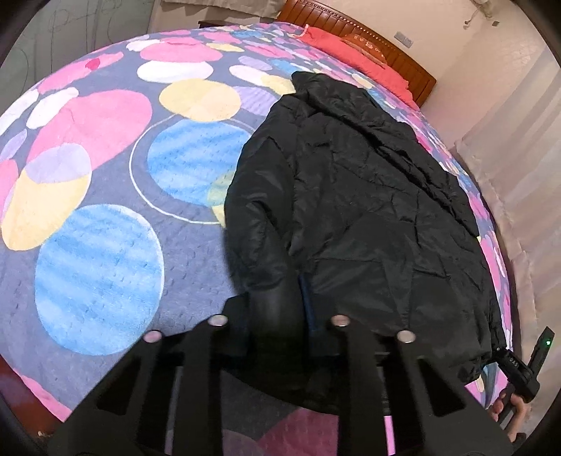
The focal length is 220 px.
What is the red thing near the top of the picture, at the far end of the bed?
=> A red pillow or folded cloth
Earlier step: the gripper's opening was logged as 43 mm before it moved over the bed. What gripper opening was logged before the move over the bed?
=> The gripper opening was logged as 43 mm.
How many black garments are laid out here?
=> There is one black garment laid out.
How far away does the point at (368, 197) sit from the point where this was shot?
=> 8.9 inches
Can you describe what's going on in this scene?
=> A black garment is spread out over bedding printed with large colourful dots. Dark gripper fingers reach in from the bottom edge, close to the near end of the fabric. There's a wooden headboard at the far end of the bed and a pale floor off to the right.
